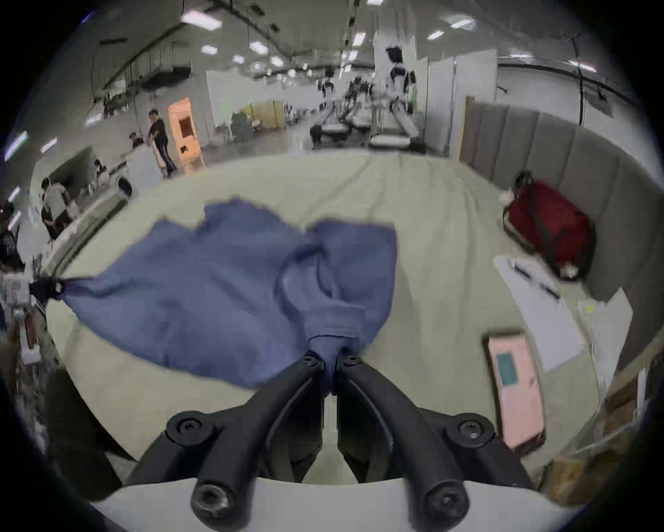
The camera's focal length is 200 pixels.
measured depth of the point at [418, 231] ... 32.9 cm
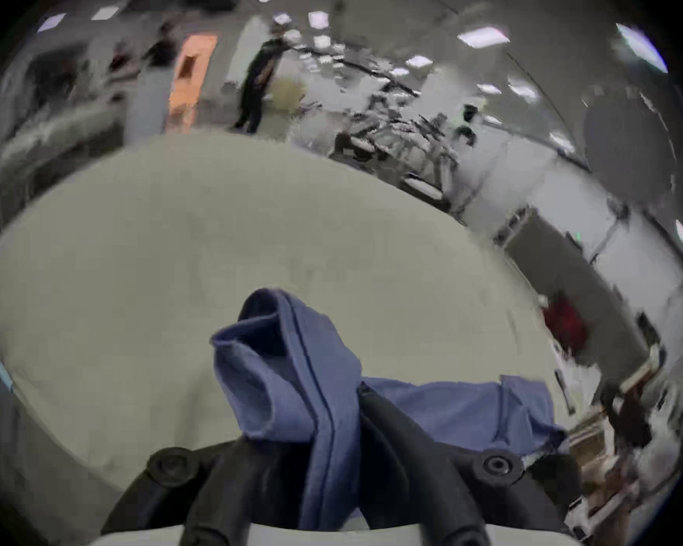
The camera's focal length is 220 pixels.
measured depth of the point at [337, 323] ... 29.7 cm
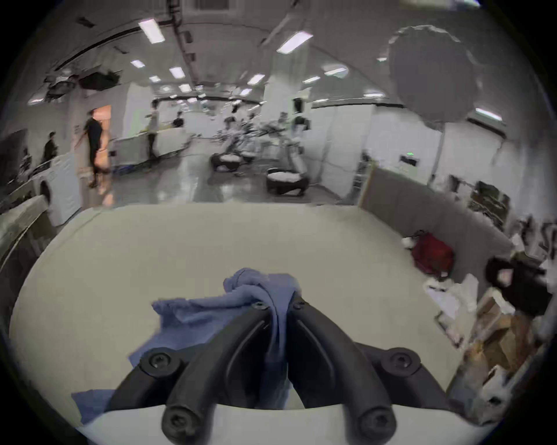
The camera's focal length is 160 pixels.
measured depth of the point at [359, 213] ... 110.2 cm
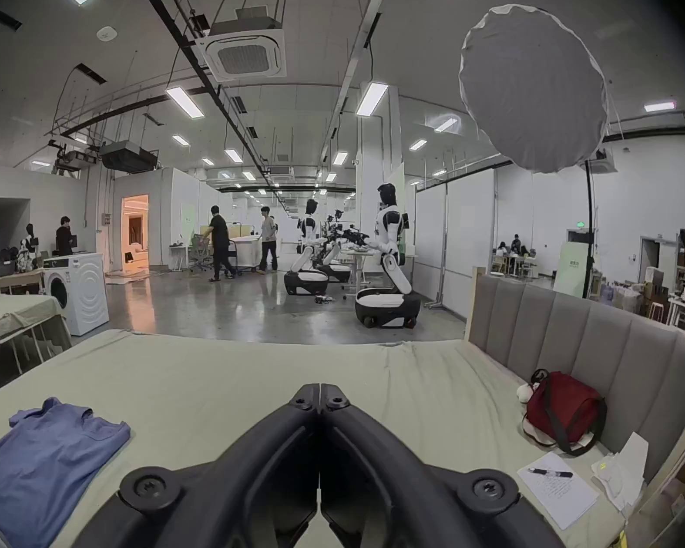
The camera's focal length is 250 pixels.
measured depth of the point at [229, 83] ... 482.9 cm
